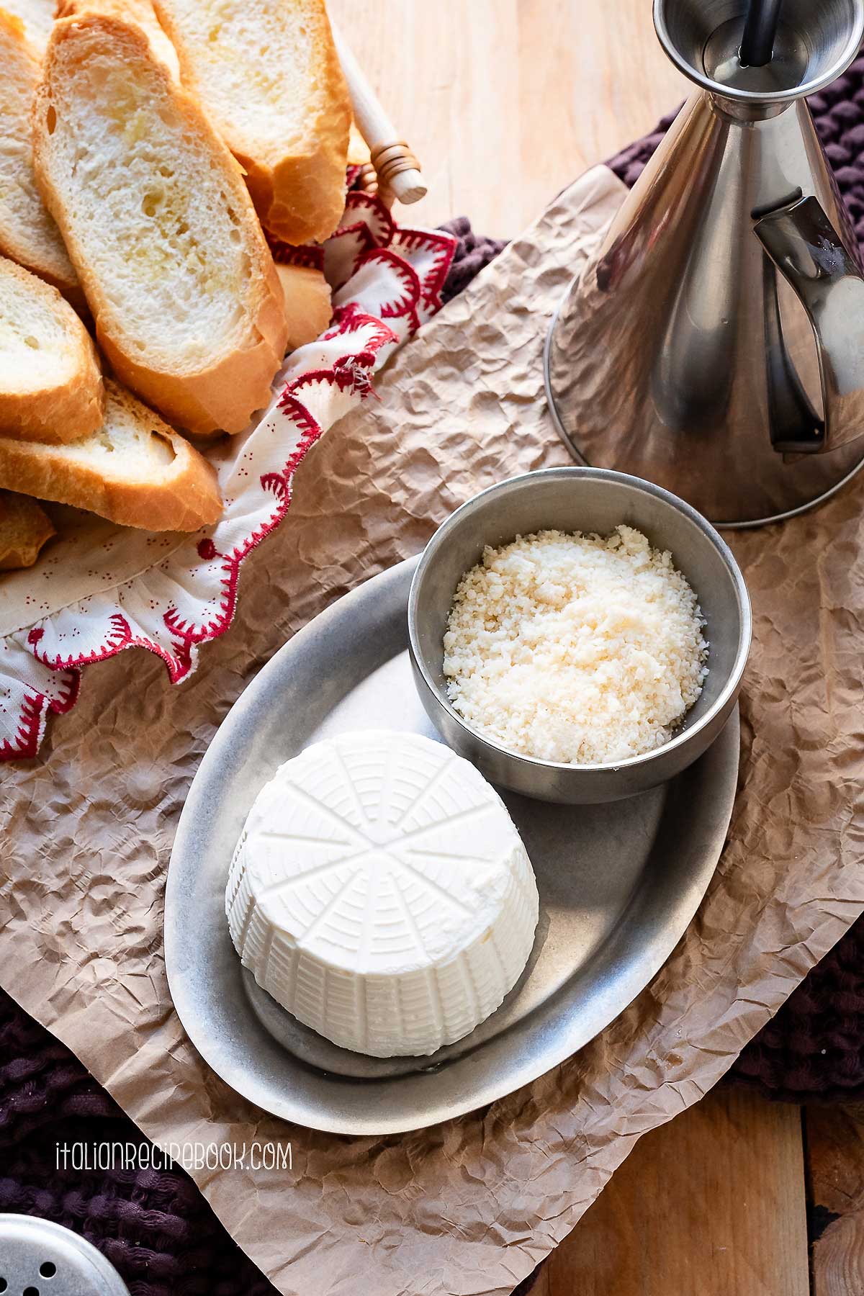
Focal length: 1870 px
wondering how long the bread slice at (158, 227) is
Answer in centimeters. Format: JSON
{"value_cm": 14.8}
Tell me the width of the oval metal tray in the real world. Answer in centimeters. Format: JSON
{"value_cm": 16.6}
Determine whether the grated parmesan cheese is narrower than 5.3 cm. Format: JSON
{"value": false}
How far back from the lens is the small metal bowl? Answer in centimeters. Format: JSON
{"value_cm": 61.2}
